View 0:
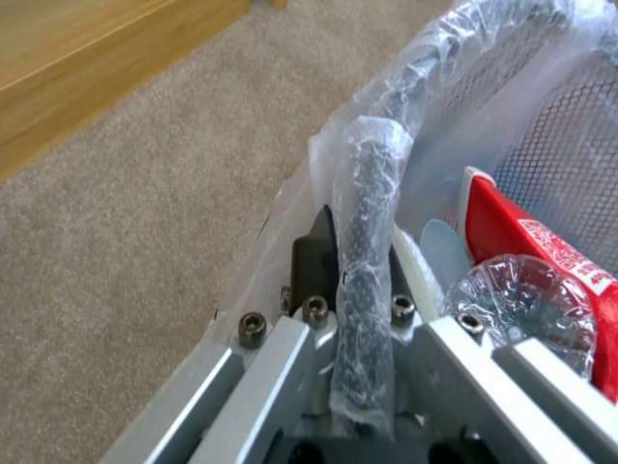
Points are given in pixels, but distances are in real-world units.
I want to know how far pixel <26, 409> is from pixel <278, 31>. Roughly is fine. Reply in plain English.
About 65 centimeters.
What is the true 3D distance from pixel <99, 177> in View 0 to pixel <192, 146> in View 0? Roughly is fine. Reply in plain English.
I'd say 13 centimeters.
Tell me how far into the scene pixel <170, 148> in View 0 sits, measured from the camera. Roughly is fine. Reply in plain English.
Estimated at 49 centimeters.
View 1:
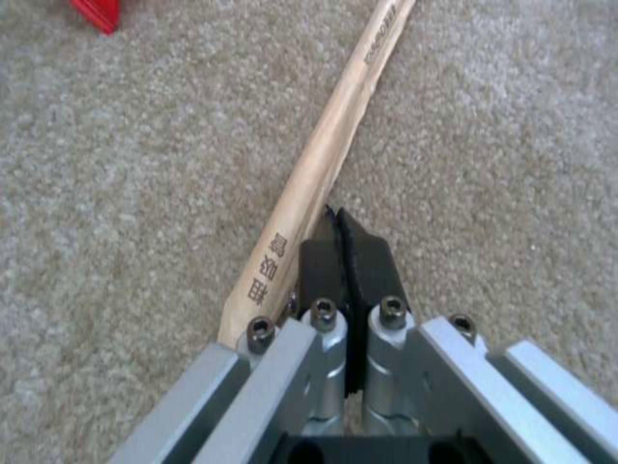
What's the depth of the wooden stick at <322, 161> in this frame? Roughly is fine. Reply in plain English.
That's 13 centimeters.
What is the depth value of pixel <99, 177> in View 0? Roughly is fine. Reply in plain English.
That's 44 centimeters.
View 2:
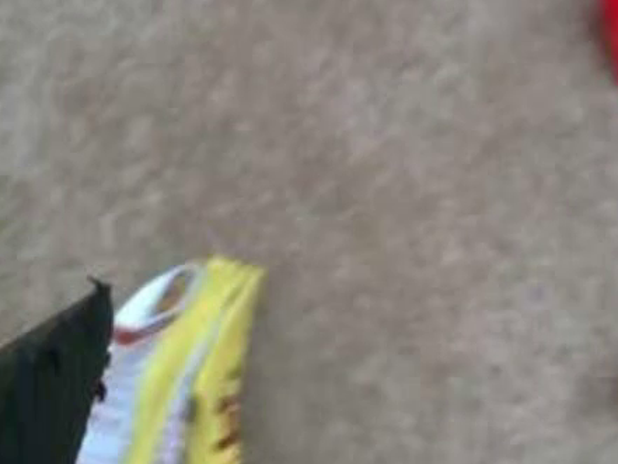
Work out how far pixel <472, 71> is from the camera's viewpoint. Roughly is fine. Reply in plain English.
About 26 centimeters from the camera.
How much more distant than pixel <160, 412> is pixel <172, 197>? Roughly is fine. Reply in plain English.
By about 3 centimeters.
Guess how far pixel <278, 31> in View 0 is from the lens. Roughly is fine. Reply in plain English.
70 centimeters from the camera.
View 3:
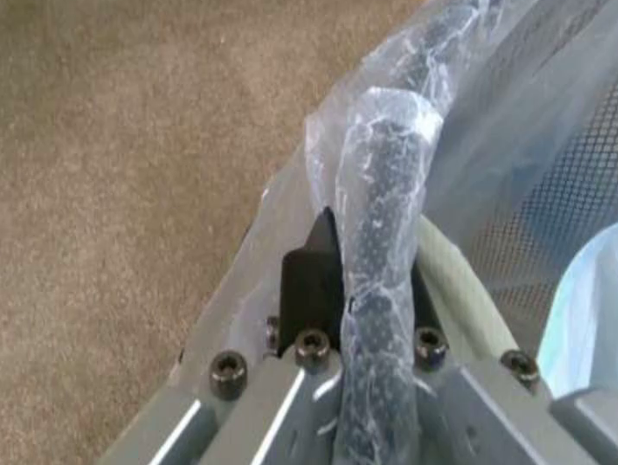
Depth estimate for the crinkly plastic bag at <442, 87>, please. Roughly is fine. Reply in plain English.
The depth is 11 centimeters.
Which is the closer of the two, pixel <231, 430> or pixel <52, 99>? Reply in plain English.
Going with pixel <231, 430>.
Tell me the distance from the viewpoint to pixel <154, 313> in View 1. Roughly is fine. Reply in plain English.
It's about 11 centimeters away.
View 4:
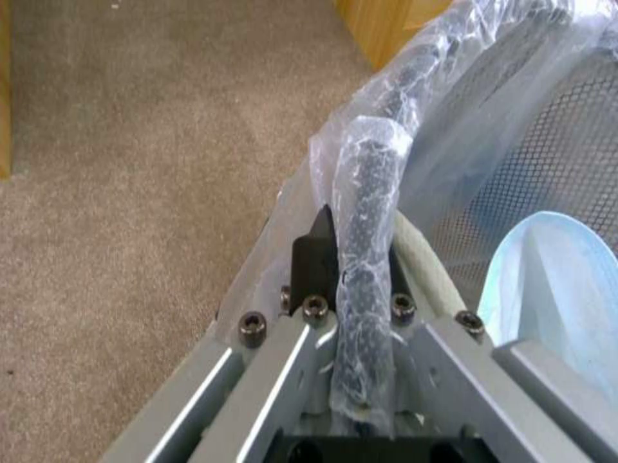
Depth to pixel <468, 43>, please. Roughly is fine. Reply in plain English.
Around 11 centimeters.
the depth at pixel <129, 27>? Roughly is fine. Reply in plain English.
Maybe 56 centimeters.
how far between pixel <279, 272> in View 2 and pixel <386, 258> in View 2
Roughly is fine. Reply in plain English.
About 3 centimeters apart.
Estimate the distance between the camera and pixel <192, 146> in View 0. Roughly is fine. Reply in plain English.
About 50 centimeters from the camera.
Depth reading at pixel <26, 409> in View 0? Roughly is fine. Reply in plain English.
The depth is 30 centimeters.
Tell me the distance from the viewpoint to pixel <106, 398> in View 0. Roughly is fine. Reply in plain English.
Estimated at 32 centimeters.
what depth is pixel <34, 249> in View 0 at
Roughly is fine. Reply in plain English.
Looks like 37 centimeters.
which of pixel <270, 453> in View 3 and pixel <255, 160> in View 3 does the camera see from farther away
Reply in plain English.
It's pixel <255, 160> in View 3.
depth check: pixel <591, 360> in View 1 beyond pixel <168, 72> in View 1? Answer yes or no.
no
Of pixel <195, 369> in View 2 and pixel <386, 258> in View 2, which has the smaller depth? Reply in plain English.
Pretty sure it's pixel <195, 369> in View 2.
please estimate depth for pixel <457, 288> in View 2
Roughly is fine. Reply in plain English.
Depth: 22 centimeters.
